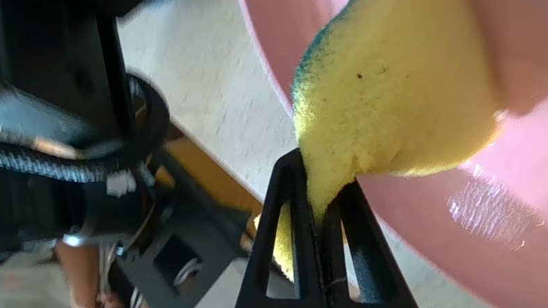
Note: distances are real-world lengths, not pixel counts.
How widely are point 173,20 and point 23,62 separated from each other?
1.061 feet

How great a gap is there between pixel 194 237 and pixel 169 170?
0.272 feet

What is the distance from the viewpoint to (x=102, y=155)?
0.456 ft

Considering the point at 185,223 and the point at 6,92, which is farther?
the point at 185,223

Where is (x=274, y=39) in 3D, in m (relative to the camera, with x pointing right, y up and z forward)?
(0.000, 0.045, 0.180)

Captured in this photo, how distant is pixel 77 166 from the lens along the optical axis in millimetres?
137

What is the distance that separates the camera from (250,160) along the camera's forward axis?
15.02 inches

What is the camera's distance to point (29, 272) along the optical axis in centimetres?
109.5

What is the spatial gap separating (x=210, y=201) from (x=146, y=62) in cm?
15.7

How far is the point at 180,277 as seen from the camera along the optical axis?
0.48 meters

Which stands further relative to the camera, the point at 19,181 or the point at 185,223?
the point at 185,223

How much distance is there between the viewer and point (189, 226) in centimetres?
48.2

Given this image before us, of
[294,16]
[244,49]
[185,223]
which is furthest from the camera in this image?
[185,223]

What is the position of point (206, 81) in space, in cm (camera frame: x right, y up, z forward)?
(-6.1, 6.4, 40.1)

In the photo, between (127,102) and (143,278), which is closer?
(127,102)

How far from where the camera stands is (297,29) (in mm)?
184

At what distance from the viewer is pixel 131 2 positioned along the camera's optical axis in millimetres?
137

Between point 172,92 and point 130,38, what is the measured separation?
8.5 centimetres

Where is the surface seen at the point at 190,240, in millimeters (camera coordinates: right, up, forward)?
(-91, -95, 478)

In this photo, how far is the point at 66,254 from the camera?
1.14m

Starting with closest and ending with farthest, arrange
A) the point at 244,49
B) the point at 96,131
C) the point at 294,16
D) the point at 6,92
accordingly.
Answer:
the point at 6,92 → the point at 96,131 → the point at 294,16 → the point at 244,49

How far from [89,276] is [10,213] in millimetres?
857

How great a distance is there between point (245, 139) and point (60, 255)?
970mm
